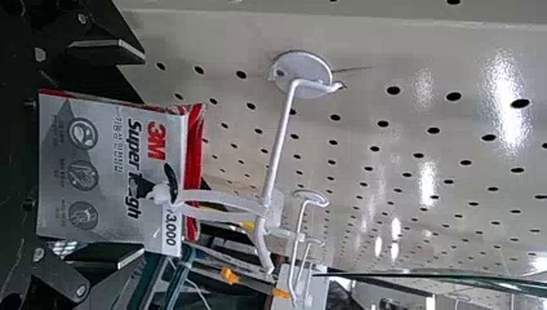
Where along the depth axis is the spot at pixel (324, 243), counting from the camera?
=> 18.2in
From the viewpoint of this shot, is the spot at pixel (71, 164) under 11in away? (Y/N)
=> Y
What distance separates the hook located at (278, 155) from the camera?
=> 5.2in
